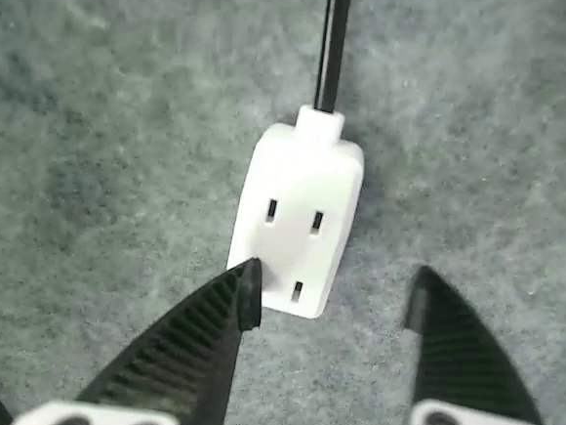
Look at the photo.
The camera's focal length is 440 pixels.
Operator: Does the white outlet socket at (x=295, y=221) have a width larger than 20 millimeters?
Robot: Yes
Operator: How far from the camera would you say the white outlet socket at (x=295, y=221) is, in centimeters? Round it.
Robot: ~12 centimeters
